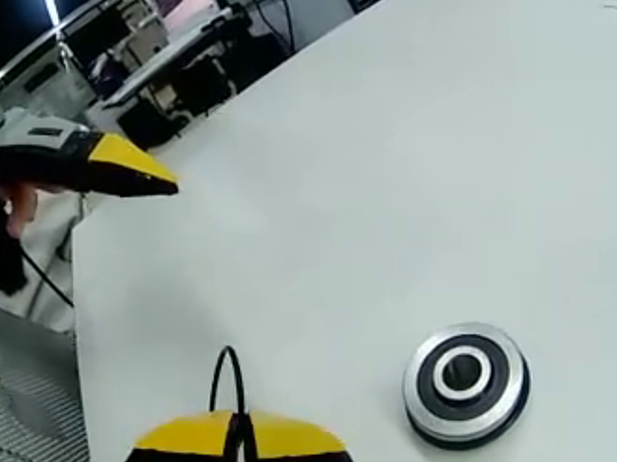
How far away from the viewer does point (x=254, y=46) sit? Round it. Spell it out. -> ninety-two inches
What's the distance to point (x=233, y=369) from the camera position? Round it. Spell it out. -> seven inches
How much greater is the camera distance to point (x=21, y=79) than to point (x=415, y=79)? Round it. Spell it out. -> one hundred twenty-four inches
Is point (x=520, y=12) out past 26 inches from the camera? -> no
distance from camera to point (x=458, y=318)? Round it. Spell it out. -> six inches
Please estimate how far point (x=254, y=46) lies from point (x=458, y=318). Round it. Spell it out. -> one hundred inches
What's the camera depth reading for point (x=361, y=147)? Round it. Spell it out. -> twelve inches
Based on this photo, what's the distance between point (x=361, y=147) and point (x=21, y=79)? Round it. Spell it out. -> one hundred ninety-four inches
